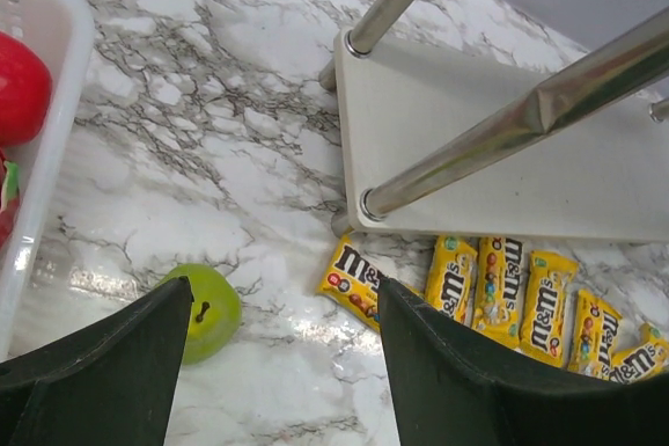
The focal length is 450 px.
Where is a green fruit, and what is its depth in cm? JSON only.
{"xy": [218, 306], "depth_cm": 30.6}
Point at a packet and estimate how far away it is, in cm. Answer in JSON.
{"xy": [551, 271], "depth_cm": 52.4}
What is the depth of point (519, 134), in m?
0.250
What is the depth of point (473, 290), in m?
0.497
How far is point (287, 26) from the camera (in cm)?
48.3
